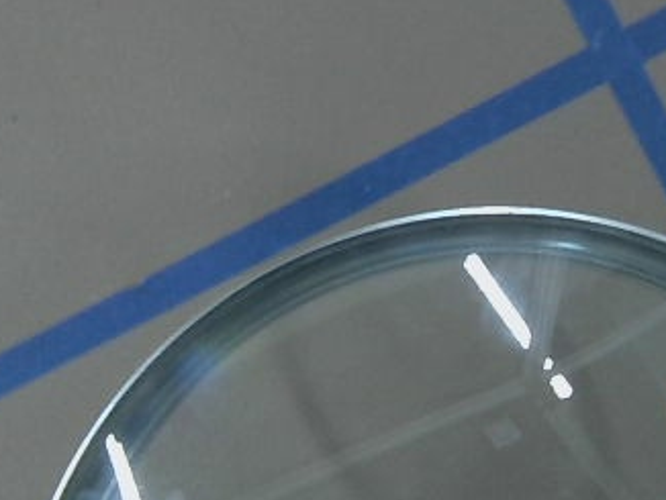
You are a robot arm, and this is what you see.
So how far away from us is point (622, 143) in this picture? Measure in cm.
23.4 centimeters
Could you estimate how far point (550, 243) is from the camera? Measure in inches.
8.2 inches
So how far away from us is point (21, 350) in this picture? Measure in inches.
9.9 inches
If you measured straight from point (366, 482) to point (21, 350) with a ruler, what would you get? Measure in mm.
94 millimeters
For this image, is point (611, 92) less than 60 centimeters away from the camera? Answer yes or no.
yes
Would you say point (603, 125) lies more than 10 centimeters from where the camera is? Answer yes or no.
yes
